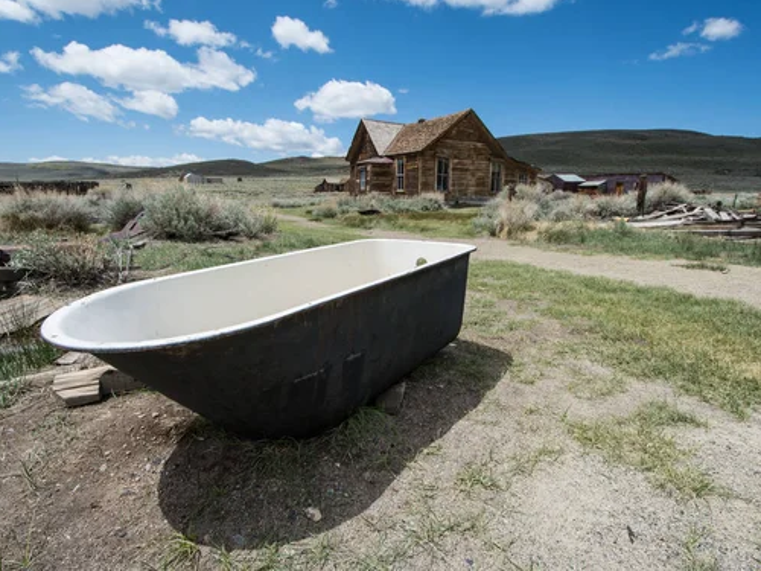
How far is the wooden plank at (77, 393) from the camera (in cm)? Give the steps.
Edge pixels: (54, 393), (100, 386)
Actual size ≈ 28.3 cm
Apparent size = √((100 − 54)² + (393 − 386)²) = 47 px
Focal length ≈ 420 px
Depth = focal length × actual size / apparent size = 420 × 28.3 / 47 = 252.9 cm
